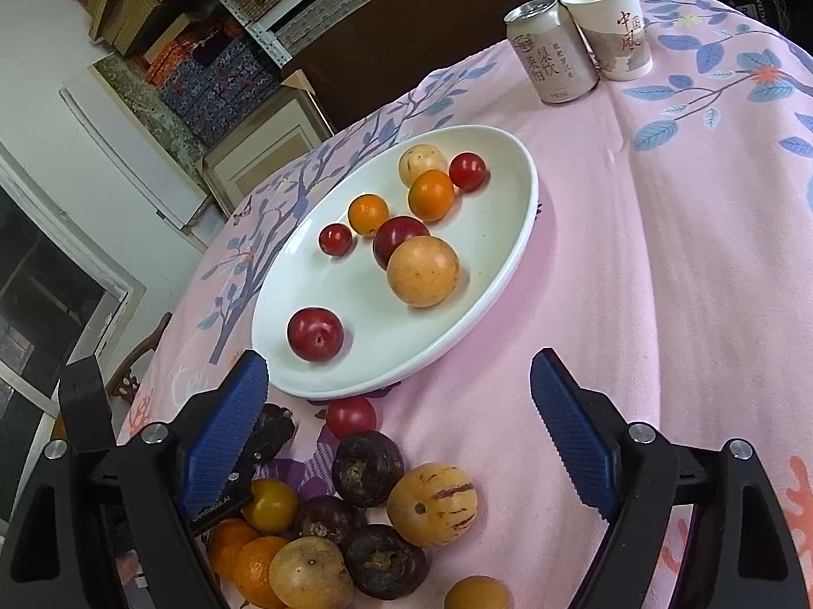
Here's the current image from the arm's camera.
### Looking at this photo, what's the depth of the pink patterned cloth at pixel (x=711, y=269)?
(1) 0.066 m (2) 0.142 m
(2)

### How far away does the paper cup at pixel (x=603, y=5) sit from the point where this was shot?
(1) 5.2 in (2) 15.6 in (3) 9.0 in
(3)

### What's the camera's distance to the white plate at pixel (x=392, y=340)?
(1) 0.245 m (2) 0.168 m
(1)

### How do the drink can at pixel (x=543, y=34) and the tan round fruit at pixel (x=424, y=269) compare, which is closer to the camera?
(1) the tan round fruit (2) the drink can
(1)

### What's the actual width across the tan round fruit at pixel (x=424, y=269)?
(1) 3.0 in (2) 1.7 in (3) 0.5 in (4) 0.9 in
(2)

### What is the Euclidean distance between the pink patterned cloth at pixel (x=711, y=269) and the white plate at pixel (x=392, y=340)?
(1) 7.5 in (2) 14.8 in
(1)

